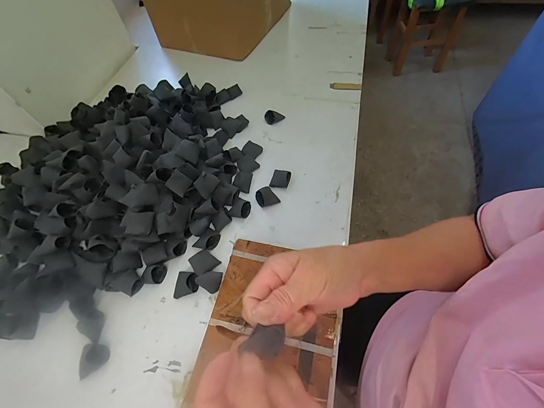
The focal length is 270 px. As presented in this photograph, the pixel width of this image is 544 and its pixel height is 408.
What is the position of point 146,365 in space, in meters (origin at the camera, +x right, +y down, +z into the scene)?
(-0.177, 0.227, 0.382)

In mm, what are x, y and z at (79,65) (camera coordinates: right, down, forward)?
(-516, -372, 728)

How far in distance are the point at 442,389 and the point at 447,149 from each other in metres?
1.503

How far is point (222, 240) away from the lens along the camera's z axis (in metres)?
0.472

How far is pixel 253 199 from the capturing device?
51.3cm

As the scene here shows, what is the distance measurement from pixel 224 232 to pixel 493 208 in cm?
37.6

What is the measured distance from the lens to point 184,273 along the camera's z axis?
44.3 centimetres

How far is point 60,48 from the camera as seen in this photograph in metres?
0.690

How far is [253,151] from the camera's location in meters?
0.568

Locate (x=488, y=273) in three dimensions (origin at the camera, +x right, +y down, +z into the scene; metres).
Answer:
(0.198, 0.064, 0.248)

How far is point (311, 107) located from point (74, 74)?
64.2 centimetres

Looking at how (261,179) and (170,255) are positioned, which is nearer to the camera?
(170,255)

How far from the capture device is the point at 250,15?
730mm

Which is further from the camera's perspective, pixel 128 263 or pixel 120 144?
pixel 120 144

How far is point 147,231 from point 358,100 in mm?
534

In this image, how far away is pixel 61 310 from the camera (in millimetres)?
426

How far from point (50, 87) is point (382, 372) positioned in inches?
37.62

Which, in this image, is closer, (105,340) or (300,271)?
(300,271)

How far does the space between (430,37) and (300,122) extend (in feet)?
4.837

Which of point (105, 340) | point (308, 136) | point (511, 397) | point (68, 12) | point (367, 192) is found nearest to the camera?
point (511, 397)

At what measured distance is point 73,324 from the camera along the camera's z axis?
16.19 inches

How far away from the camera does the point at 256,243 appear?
45.4 cm

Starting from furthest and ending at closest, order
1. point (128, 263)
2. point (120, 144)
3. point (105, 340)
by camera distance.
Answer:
point (120, 144)
point (128, 263)
point (105, 340)
